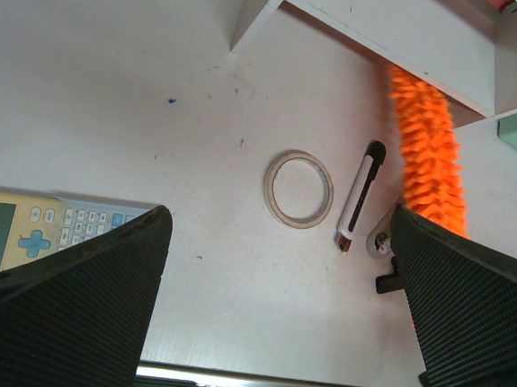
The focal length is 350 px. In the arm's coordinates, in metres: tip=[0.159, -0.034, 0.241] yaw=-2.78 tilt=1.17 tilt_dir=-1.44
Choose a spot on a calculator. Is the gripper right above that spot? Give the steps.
Calculator: pixel (37, 225)
Going straight down, the gripper lands at: (168, 237)
Error right in the image ≈ -0.109 m
Error up in the image ≈ 0.006 m
Image right, in the arm's axes = (cos(yaw), sin(yaw)) = (cos(-2.78), sin(-2.78)) = (-0.935, -0.354)
Image up, in the arm's axes = (-sin(yaw), cos(yaw)) = (0.354, -0.935)
Move = error right · image right + error up · image up = -0.109 · (-0.935, -0.354) + 0.006 · (0.354, -0.935) = (0.104, 0.033) m
Goal = tip + move = (0.159, -0.034) + (0.104, 0.033) = (0.263, -0.001) m
Length of the move = √(0.104² + 0.033²) = 0.109 m
Lined up (within 0.02 m)? 0.109 ≥ 0.02, so no
